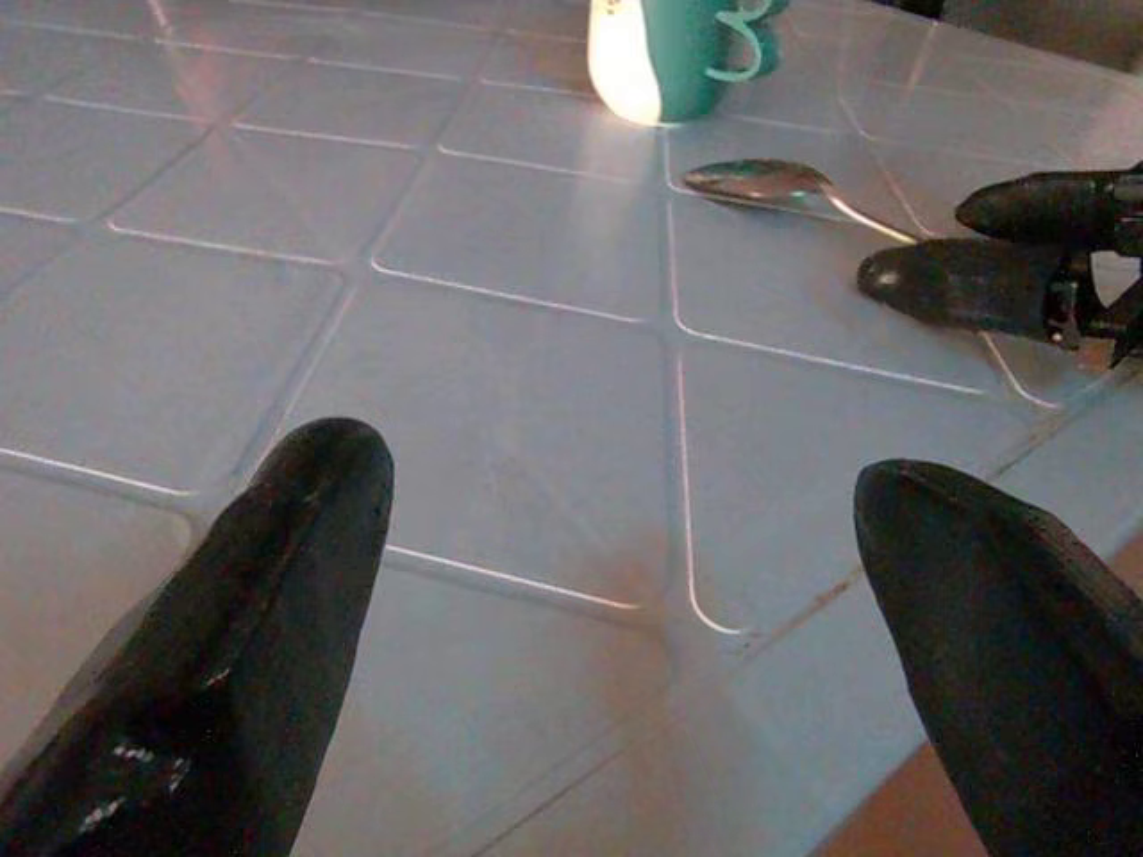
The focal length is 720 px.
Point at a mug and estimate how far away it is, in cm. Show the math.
Position in the image: (661, 63)
Opposite edges: (588, 62), (777, 62)
Span in pixels = 777 − 588 = 189 px
True span ≈ 9.3 cm
Depth = focal length × true span / span in pixels = 720 × 9.3 / 189 = 35.4 cm
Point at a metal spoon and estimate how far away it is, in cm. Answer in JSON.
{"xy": [756, 183], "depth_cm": 30.0}
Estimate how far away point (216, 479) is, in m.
0.172
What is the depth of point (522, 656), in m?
0.142
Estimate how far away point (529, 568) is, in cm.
15.8
